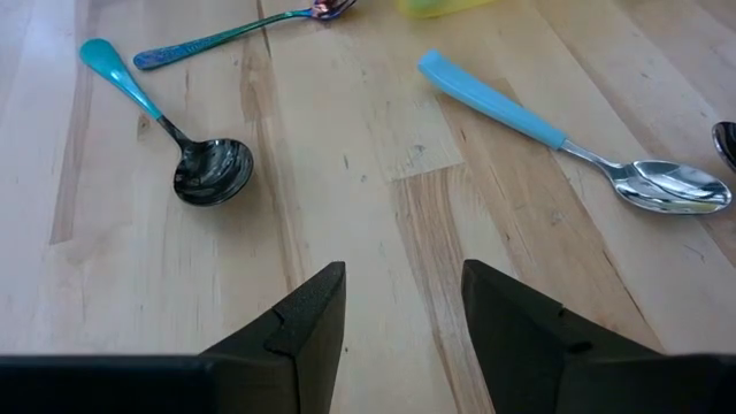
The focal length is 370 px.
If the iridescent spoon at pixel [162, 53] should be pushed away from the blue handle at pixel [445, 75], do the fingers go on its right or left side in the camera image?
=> right
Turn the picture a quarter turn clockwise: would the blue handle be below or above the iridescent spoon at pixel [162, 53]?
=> below
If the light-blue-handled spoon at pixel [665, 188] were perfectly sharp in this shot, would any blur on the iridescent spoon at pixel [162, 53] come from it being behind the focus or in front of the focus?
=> behind the focus
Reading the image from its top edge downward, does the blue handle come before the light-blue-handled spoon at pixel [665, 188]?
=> yes
